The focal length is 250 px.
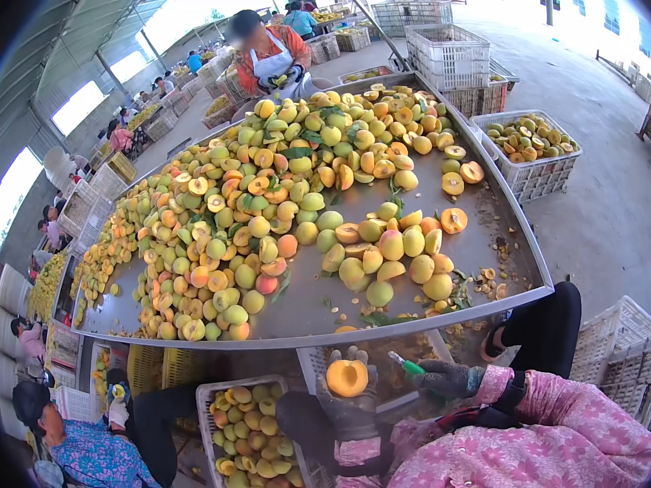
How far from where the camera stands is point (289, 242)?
0.647m

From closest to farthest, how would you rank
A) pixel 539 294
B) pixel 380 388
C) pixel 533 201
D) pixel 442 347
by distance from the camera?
pixel 539 294, pixel 442 347, pixel 380 388, pixel 533 201

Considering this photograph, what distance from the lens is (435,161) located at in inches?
27.05

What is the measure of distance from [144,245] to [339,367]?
849 millimetres

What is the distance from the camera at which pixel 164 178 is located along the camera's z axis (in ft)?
3.149

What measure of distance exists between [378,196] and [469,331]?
0.571 metres

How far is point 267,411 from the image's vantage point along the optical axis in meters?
0.574

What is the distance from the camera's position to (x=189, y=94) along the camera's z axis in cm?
357.1

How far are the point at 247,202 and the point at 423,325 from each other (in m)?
0.538

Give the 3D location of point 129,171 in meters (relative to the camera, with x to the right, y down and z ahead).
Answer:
(-2.990, -1.114, 2.824)

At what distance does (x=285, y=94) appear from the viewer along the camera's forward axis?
1.257 m

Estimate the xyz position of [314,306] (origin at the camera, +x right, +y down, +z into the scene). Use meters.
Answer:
(-0.025, 0.143, 0.562)

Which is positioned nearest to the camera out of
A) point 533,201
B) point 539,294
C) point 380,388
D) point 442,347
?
point 539,294

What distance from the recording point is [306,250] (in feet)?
2.132

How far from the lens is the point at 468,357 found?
67.3 cm

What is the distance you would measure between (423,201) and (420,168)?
13.4cm

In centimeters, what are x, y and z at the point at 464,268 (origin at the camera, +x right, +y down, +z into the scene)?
(30.9, 5.2, 49.6)

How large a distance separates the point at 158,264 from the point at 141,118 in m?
4.103

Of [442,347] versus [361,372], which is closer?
[361,372]

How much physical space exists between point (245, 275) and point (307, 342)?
260 millimetres

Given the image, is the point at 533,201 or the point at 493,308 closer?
the point at 493,308

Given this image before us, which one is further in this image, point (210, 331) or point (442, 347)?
point (210, 331)

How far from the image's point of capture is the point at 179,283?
2.179 ft
